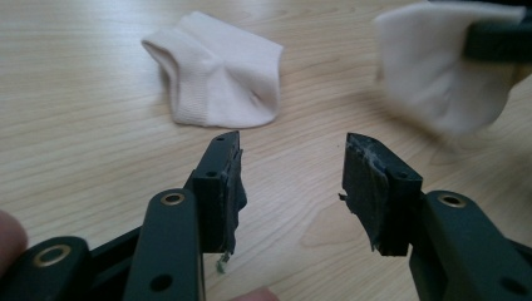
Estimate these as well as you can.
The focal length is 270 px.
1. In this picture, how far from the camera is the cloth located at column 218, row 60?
18.7cm.
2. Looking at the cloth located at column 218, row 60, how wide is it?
7.4cm.
